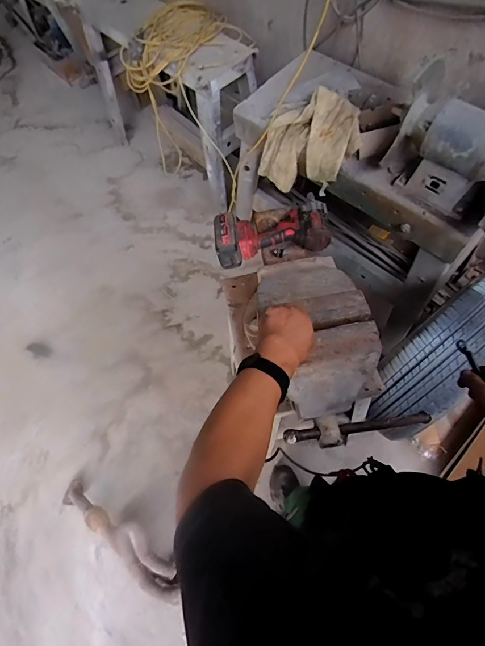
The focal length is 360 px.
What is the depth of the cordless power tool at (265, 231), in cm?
85.1
